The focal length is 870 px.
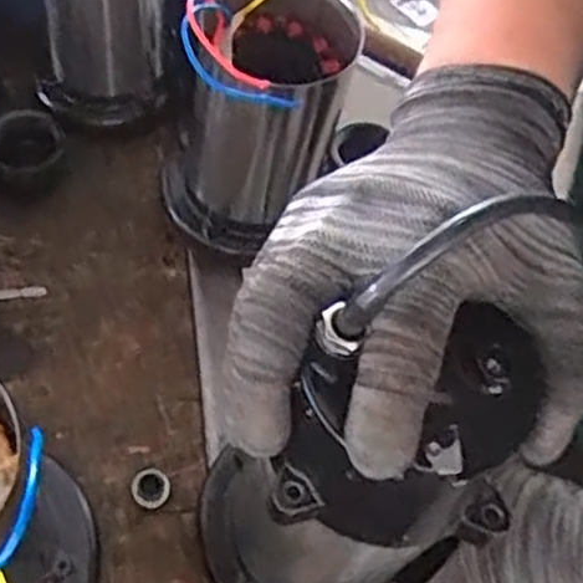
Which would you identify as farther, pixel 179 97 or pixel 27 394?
pixel 179 97

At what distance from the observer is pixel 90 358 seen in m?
0.55

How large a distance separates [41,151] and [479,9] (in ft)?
1.10

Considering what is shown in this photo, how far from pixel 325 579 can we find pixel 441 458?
199mm

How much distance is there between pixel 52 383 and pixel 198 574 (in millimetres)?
143

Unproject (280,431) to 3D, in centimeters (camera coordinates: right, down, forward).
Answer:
(-0.5, 4.9, 31.5)

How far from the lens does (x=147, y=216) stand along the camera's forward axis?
0.61 meters

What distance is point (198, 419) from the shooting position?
1.780 ft

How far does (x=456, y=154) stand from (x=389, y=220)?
51 mm

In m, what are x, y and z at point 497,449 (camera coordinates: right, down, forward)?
(0.069, 0.053, 0.314)

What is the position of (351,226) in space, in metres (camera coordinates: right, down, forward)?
(0.021, -0.023, 0.311)

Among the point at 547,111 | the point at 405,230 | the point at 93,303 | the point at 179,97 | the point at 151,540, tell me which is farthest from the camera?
the point at 179,97

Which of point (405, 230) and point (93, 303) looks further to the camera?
point (93, 303)

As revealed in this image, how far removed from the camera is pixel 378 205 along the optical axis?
12.28 inches

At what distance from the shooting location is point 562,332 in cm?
32.9

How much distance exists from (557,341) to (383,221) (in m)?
0.08

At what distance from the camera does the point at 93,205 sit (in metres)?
0.61

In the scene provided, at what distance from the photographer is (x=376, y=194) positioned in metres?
0.32

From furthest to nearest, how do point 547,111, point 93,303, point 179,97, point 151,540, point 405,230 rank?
point 179,97 → point 93,303 → point 151,540 → point 547,111 → point 405,230

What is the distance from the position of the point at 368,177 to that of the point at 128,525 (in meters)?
0.28

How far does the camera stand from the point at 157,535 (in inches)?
20.10

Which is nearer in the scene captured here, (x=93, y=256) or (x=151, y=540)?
(x=151, y=540)

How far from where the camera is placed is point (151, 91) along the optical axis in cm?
62.2
